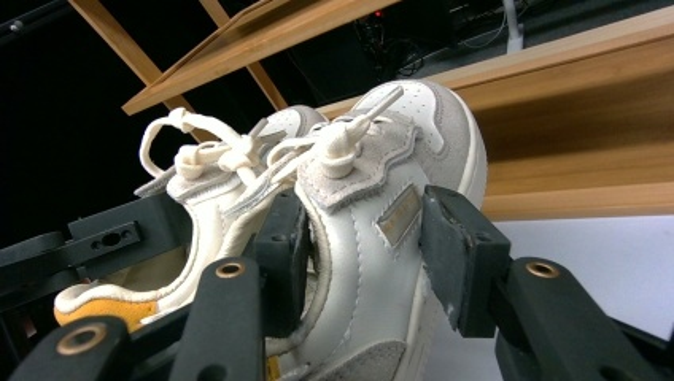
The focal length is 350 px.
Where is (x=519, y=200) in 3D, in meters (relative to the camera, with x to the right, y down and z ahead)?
(0.141, 0.008, 0.266)

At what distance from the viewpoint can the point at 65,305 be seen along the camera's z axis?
13.4 cm

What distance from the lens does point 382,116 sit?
5.37 inches

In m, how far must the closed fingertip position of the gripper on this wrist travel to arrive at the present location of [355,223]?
0.02

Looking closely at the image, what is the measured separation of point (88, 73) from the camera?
1.02 metres

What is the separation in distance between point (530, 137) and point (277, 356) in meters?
0.31

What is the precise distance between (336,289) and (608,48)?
41.1cm

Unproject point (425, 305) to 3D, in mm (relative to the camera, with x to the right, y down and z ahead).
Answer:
(25, 32, 96)

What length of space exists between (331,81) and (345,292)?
191.0 cm

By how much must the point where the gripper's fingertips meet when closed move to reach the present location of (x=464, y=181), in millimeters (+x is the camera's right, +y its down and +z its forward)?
(39, -10, 16)

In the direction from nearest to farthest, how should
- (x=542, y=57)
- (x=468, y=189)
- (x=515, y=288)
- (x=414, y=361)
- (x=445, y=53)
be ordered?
(x=515, y=288), (x=414, y=361), (x=468, y=189), (x=542, y=57), (x=445, y=53)

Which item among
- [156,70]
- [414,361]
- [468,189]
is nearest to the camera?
[414,361]

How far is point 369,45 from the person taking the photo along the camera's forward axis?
75.94 inches

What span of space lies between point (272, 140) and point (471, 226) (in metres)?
0.12

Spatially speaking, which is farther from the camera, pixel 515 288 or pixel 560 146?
pixel 560 146

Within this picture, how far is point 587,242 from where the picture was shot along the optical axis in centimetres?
23.0

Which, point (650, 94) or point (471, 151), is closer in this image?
point (471, 151)

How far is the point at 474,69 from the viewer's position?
0.46m

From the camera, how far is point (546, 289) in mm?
62

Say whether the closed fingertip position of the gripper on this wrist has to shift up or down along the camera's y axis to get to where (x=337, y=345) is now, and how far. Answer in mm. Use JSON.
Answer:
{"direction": "down", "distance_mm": 31}

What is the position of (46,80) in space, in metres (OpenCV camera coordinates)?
(-0.790, -0.301, 0.936)

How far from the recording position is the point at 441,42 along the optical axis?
199.0cm

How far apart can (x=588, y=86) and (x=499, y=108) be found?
0.08m

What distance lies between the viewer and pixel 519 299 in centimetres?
6.3

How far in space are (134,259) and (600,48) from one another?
44.3cm

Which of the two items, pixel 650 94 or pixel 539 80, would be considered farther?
pixel 539 80

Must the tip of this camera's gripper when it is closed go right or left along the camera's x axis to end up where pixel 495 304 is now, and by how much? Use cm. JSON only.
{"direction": "right", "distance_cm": 2.4}
